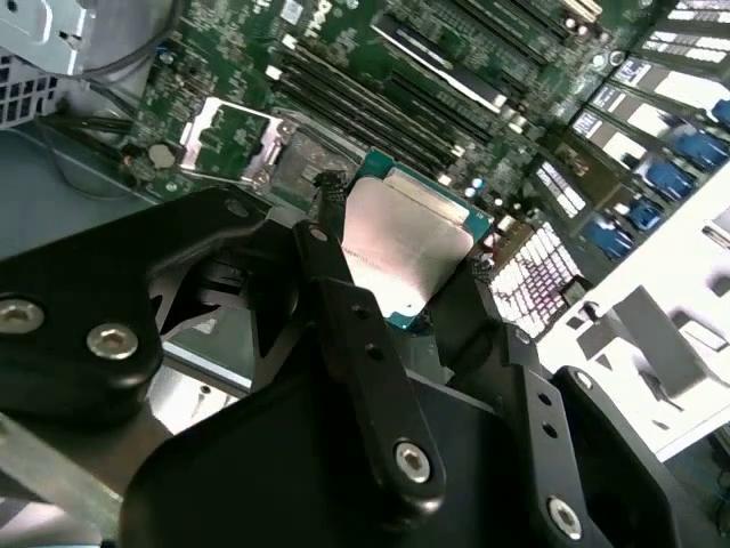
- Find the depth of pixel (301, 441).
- The camera is 6.7 cm from pixel (301, 441).
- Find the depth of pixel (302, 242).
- The camera is 10.5 cm from pixel (302, 242).
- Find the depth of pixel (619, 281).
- The camera is 23.0 cm from pixel (619, 281).
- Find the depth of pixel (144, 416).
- The camera is 6.5 cm from pixel (144, 416).
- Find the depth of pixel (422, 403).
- The camera is 8.2 cm from pixel (422, 403).
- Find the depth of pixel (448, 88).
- The camera is 32.7 cm from pixel (448, 88).
